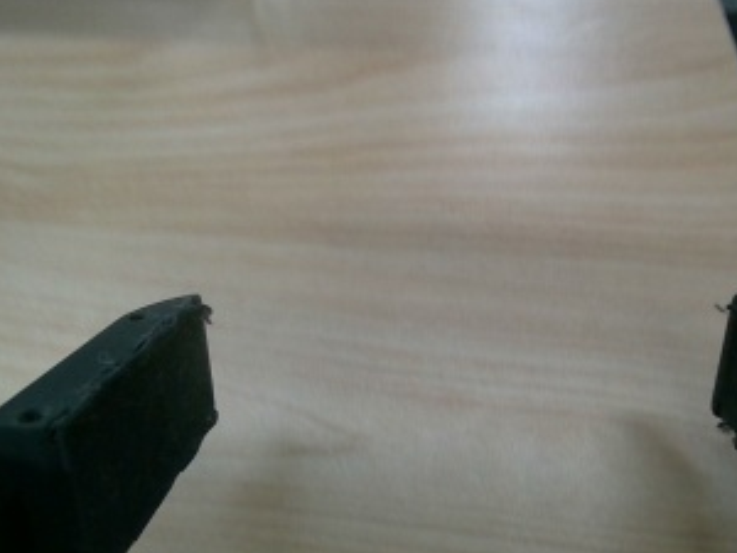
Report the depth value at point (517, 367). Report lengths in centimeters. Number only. 11.5
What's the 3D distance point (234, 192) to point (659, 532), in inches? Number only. 5.1
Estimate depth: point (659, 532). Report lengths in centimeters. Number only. 9.3
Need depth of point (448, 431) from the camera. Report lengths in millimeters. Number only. 109
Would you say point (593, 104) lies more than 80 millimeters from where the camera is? yes
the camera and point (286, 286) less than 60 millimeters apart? no
